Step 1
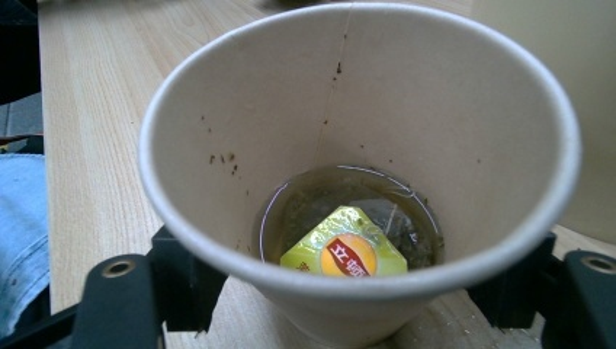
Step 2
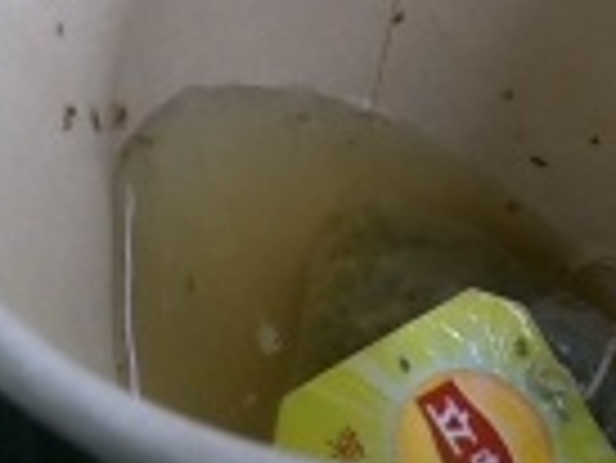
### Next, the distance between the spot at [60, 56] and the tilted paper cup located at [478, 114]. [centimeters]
6.1 cm

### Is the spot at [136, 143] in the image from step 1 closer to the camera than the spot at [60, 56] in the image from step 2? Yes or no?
no

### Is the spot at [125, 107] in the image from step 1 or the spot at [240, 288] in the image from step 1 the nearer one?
the spot at [240, 288] in the image from step 1

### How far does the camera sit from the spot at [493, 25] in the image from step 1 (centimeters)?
11.5 cm

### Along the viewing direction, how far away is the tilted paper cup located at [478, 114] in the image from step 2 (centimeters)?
12.8 cm

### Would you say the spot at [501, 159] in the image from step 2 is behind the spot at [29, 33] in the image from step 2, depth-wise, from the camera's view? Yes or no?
yes

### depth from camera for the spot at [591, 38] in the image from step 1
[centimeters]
8.4 cm

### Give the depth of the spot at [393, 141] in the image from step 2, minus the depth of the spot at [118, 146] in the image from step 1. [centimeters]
-5.3 cm

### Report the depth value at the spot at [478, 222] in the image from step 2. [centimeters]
13.7 cm

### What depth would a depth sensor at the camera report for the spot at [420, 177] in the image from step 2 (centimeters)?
13.5 cm

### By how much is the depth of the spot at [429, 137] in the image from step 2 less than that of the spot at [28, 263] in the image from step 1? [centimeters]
5.3 cm

